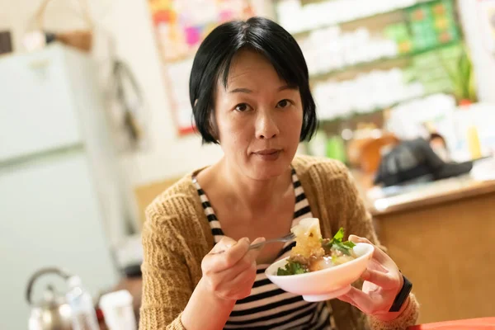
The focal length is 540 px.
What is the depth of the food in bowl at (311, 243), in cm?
95.4
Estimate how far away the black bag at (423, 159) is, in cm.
211.5
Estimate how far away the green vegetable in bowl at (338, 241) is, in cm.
96.7
